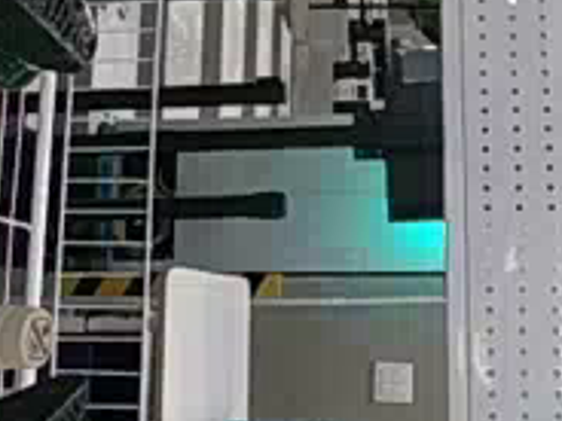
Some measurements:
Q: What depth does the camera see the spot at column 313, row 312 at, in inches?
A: I'd say 87.3 inches.
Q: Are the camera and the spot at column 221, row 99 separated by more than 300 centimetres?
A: no
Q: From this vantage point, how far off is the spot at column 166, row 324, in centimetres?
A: Depth: 121.1 centimetres.
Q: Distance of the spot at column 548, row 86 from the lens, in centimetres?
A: Estimated at 51.7 centimetres.
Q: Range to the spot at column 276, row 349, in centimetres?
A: Estimated at 223.2 centimetres.
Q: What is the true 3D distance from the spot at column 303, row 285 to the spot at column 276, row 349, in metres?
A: Looks like 0.233 metres.
